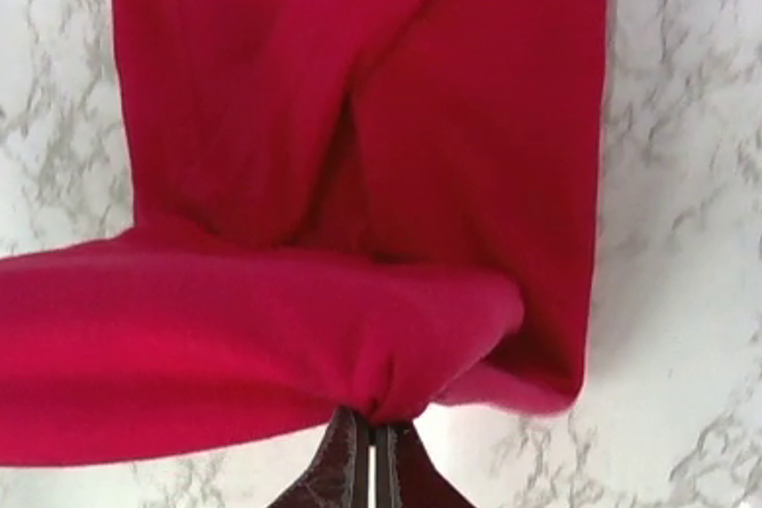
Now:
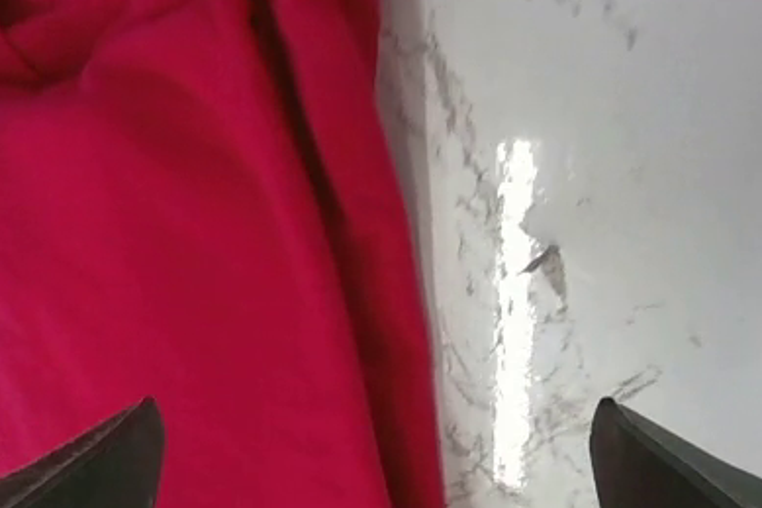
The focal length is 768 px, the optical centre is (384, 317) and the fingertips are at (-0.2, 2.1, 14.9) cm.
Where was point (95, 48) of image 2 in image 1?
out of view
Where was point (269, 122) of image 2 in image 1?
out of view
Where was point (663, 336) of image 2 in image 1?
out of view
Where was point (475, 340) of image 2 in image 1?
[637, 11]
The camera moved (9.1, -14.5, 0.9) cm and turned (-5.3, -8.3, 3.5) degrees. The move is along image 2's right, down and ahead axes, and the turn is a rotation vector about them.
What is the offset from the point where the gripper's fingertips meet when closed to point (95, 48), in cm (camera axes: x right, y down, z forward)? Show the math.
In image 1: out of view, so can't triangulate
Estimated depth ~ 25.7 cm
Right of the camera ~ -9.8 cm
Down from the camera ~ -9.1 cm
From the fingertips = (right, down, depth) - fingertips = (-9.8, -9.1, 25.7) - (-0.2, 2.1, 14.9) = (-9.6, -11.2, 10.8) cm
Between the fingers? no
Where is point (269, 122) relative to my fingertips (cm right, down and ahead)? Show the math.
In image 1: out of view, so can't triangulate
Estimated depth ~ 21.1 cm
Right of the camera = (x - centre x) * depth / focal length = (269 - 384) * 21.1 / 768 = -3.2 cm
Down from the camera = (y - centre y) * depth / focal length = (122 - 317) * 21.1 / 768 = -5.4 cm
From the fingertips = (right, down, depth) - fingertips = (-3.2, -5.4, 21.1) - (-0.2, 2.1, 14.9) = (-3.0, -7.5, 6.2) cm
Between the fingers? no
